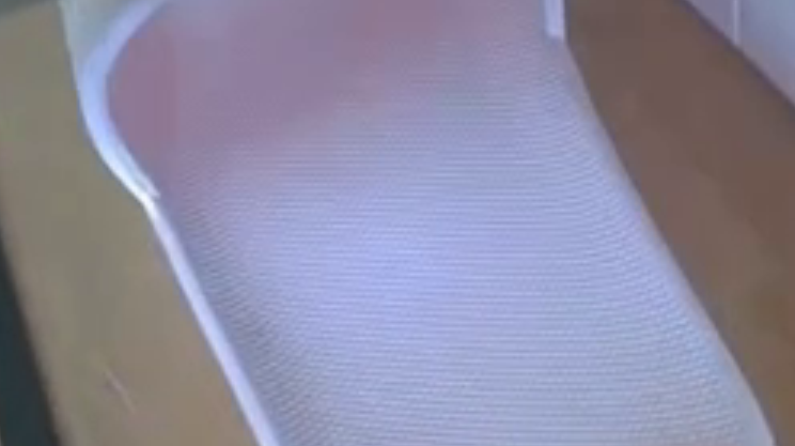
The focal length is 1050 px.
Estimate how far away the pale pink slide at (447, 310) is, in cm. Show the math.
Actual span ≈ 8.2 cm
Edges: (240, 400), (650, 224)
Span in the image = √((650 - 240)² + (400 - 224)²) = 446 px
Distance from the camera = focal length · actual span / span in the image = 1050 · 8.2 / 446 = 19.3 cm
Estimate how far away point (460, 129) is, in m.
0.207
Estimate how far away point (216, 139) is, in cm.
20.8
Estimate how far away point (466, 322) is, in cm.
19.0
